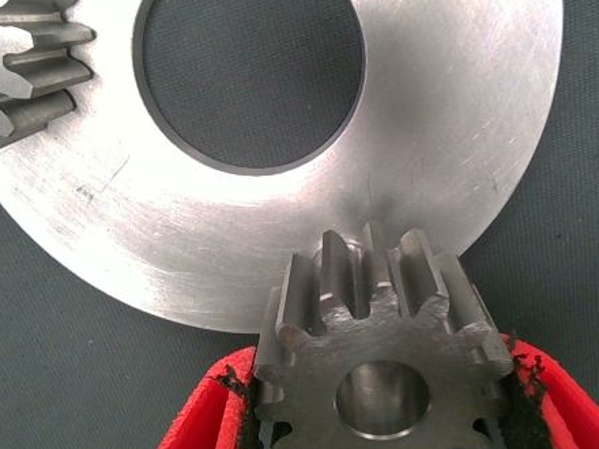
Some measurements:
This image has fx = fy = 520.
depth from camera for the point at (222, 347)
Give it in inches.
5.9 in

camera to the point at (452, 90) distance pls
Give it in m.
0.115 m

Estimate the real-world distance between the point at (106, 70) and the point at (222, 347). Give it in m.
0.079 m

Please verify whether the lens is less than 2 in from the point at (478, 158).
no

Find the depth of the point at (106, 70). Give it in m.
0.115 m

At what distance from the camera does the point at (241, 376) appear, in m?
0.082 m

